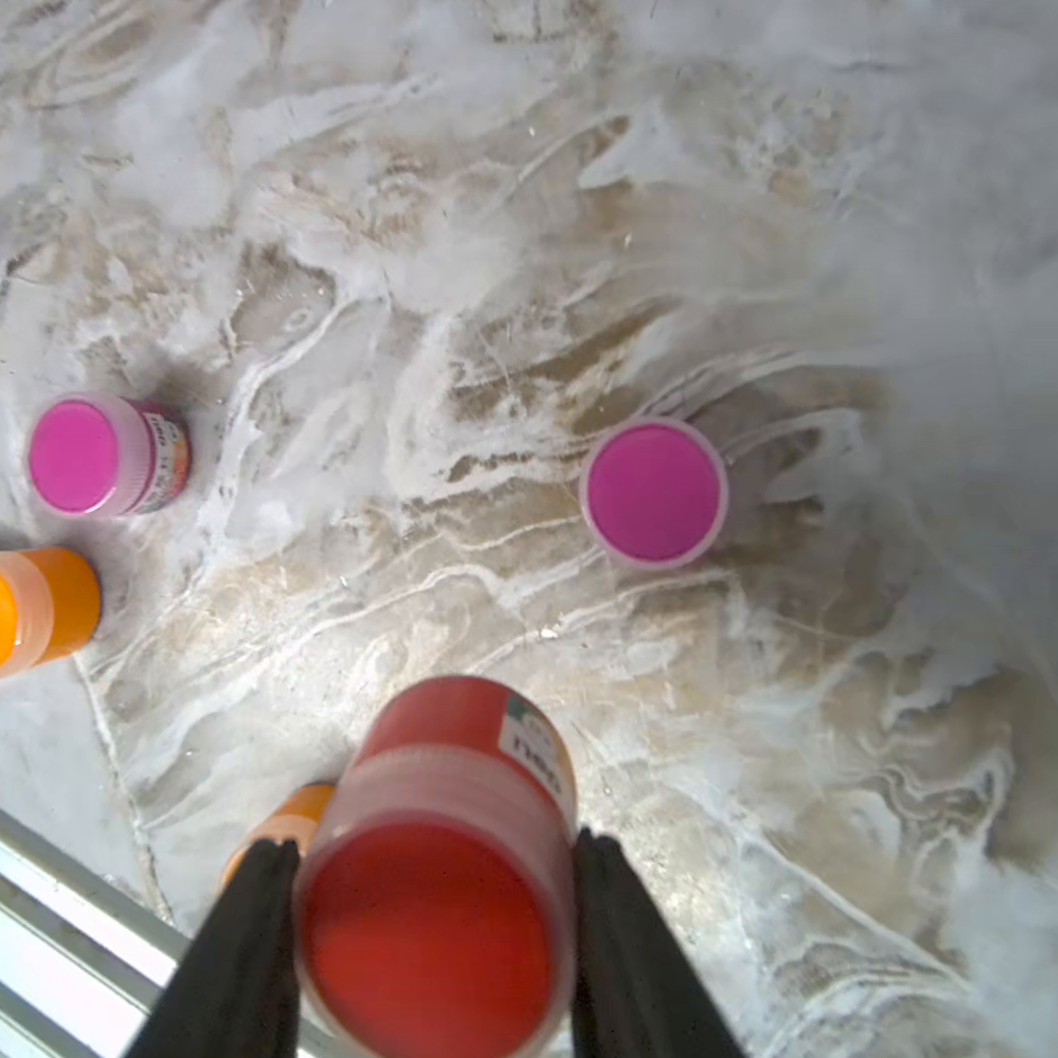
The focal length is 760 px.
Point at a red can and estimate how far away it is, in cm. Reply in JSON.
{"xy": [433, 888], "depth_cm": 8.2}
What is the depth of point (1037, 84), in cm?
18.6
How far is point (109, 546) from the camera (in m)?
0.244
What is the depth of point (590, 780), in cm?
20.7
